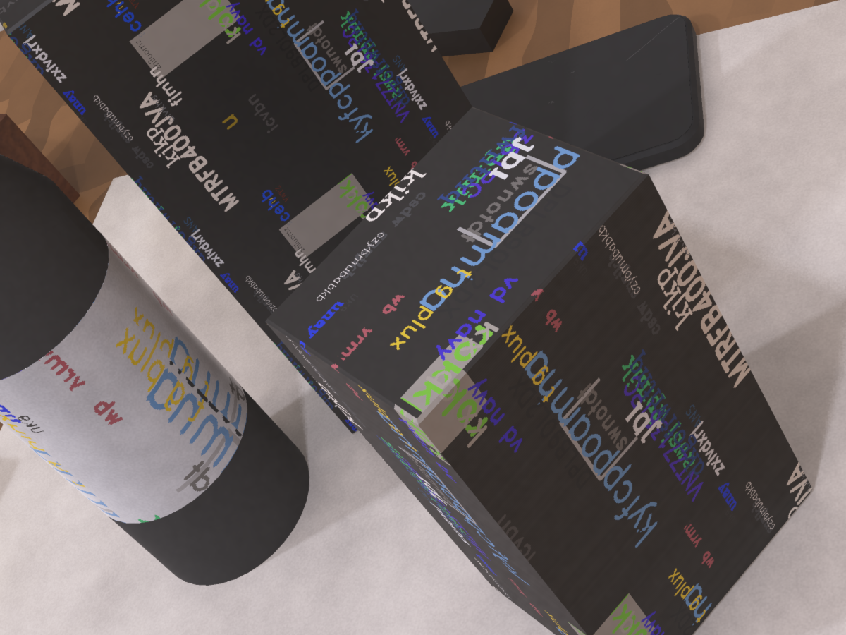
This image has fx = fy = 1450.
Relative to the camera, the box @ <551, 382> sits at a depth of 12.5 inches.
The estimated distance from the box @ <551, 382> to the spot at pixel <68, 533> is 10.8 inches.
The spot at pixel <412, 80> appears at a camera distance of 17.1 inches.
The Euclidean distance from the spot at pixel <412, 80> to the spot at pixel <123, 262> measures 4.0 inches.
